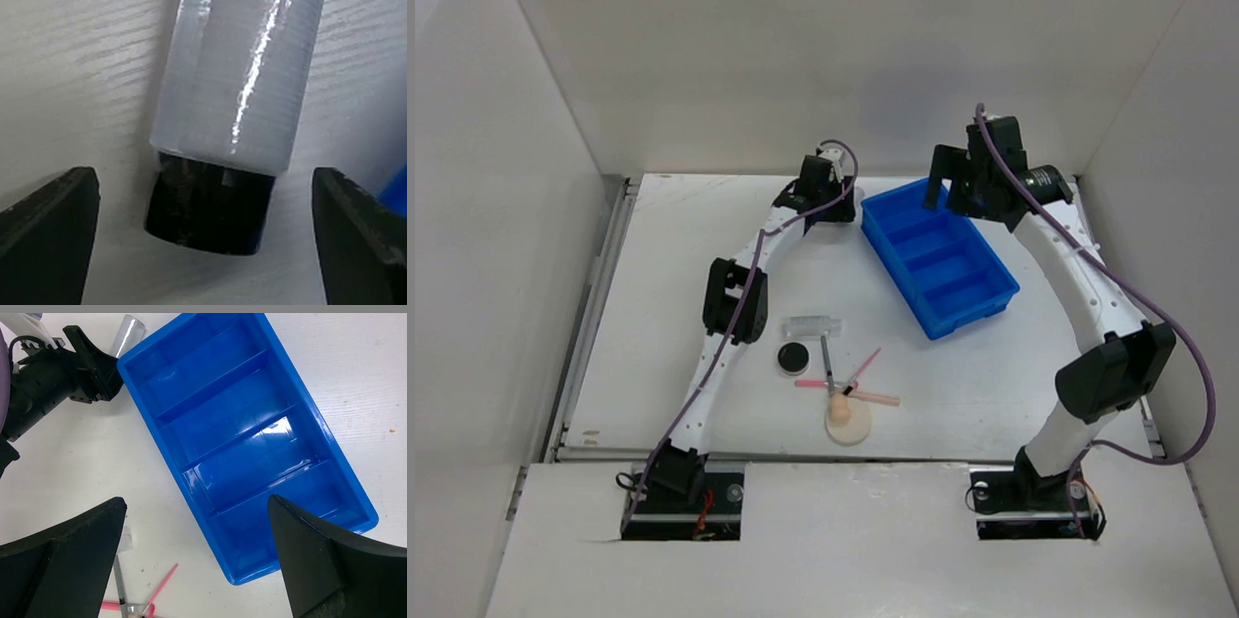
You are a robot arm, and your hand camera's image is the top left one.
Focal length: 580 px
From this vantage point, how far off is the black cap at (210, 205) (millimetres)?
Roughly 131 millimetres from the viewpoint.
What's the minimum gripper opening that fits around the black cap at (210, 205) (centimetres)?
Looks like 2.7 centimetres.
